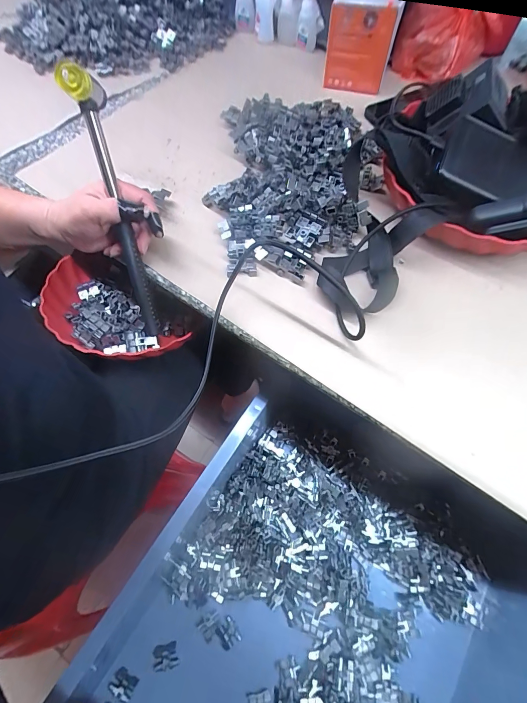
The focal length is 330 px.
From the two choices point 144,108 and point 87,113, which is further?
point 144,108

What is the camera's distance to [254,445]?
1.776 ft

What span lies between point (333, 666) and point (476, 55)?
92.9 centimetres

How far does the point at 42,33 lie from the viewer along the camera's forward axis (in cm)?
60.6

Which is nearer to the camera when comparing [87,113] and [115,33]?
[87,113]

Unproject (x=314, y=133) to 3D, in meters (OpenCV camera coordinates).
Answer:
(0.071, -0.300, 0.456)

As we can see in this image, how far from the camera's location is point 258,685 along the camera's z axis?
0.429 meters

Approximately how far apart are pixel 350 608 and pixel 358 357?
358mm

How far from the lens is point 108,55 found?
59.4 centimetres

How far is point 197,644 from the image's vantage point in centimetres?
44.9

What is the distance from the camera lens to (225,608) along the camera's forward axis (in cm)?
46.0

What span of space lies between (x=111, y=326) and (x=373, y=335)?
0.343 meters

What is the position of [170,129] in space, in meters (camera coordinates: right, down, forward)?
(-0.145, -0.346, 0.519)

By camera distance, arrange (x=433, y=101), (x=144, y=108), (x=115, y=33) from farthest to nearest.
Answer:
1. (x=115, y=33)
2. (x=144, y=108)
3. (x=433, y=101)

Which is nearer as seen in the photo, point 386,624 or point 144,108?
point 386,624

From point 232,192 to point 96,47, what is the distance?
47.8 cm

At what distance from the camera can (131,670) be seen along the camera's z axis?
44.0 cm

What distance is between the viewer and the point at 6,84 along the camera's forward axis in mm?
819

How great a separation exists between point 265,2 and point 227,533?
0.901 m

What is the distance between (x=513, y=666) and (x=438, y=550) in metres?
0.148

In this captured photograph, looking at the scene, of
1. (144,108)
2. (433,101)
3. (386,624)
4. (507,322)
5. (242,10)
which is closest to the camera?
(507,322)

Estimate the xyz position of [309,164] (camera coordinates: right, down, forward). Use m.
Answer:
(0.061, -0.248, 0.440)

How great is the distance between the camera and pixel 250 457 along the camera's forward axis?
1.750 feet
